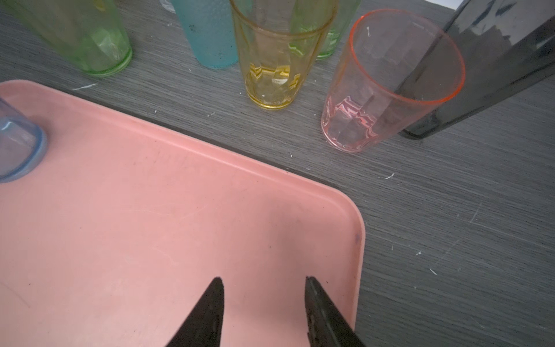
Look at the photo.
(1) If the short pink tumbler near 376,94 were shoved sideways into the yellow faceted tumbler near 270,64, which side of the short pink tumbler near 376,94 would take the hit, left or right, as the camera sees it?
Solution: left
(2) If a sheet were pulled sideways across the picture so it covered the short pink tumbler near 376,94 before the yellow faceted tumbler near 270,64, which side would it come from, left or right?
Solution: right
